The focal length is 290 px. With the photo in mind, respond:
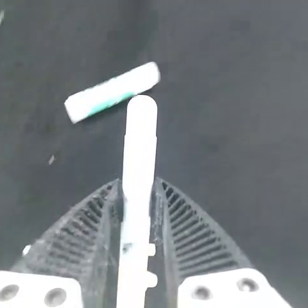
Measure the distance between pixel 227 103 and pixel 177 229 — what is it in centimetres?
21.6

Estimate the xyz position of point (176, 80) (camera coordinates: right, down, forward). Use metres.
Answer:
(0.022, -0.072, 0.287)

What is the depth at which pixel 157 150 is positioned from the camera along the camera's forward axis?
10.78 inches

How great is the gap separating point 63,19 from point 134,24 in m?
0.068

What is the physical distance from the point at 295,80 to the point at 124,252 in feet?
0.886

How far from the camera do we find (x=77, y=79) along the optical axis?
10.62 inches

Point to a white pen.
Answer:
(138, 148)

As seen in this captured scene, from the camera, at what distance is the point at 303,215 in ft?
0.937

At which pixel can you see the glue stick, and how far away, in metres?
(113,92), 0.271 metres

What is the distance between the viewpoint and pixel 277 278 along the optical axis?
27.2 cm

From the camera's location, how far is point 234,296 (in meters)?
0.074

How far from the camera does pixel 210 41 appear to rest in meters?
0.299

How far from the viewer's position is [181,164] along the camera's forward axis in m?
0.276

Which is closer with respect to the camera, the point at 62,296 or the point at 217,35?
the point at 62,296

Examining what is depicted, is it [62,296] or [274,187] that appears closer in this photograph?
[62,296]

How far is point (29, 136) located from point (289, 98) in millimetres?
259

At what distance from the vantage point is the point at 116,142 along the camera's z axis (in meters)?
0.268

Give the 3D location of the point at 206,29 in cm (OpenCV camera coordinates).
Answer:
(5.5, -12.9, 30.1)
